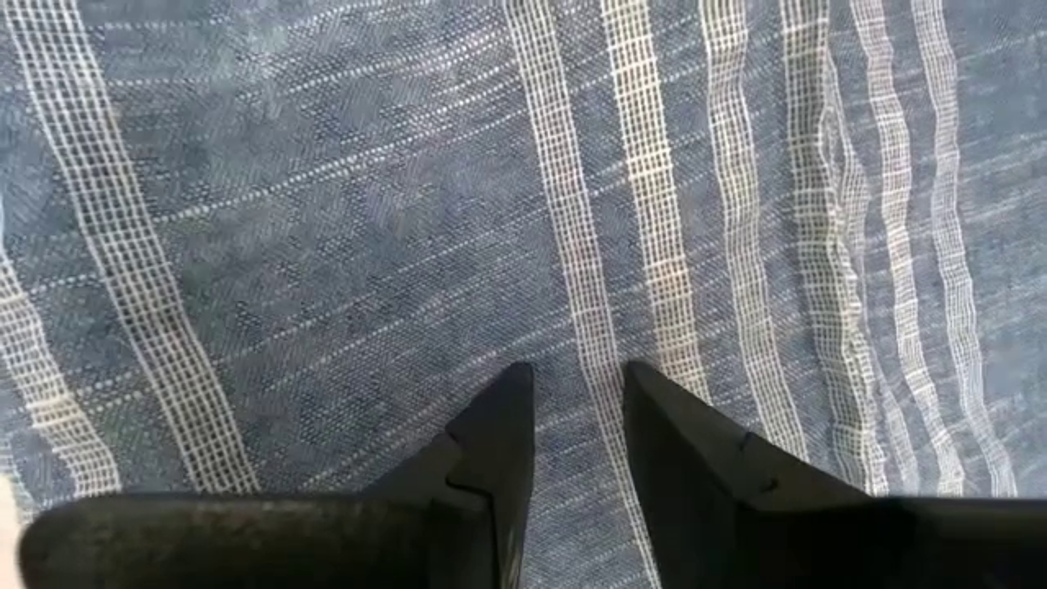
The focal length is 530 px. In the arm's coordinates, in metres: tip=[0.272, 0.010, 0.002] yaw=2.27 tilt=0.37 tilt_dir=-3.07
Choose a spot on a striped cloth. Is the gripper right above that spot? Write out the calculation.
Striped cloth: pixel (362, 198)
Where the gripper would land: (578, 387)
Gap right in the image ≈ -0.041 m
Gap up in the image ≈ 0.036 m
Image right, in the arm's axes = (cos(yaw), sin(yaw)) = (cos(2.27), sin(2.27)) = (-0.644, 0.765)
Image up, in the arm's axes = (-sin(yaw), cos(yaw)) = (-0.765, -0.644)
Move = gap right · image right + gap up · image up = -0.041 · (-0.644, 0.765) + 0.036 · (-0.765, -0.644) = (-0.001, -0.055) m
Target = tip + move = (0.272, 0.010) + (-0.001, -0.055) = (0.271, -0.045) m
Length of the move = √((-0.001)² + (-0.055)²) = 0.055 m
Lined up (within 0.02 m)? 0.055 ≥ 0.02, so no
